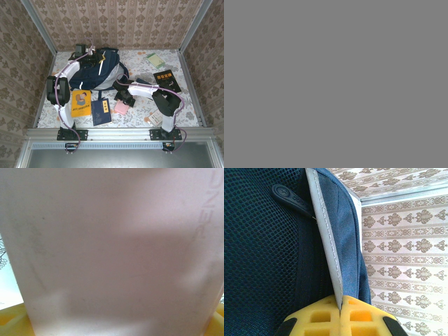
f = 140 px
The distance separating the bag at pixel (266,255) and the surface at (416,330) is roughly 86.9cm.
The depth of the surface at (275,298) is 8.7cm.
The range from the camera to the surface at (293,190) is 10.1cm.
Of the two, the surface at (377,325) and the bag at pixel (266,255), the farther is the bag at pixel (266,255).
Along the camera's viewing axis, the surface at (380,219) is 75.8cm out.
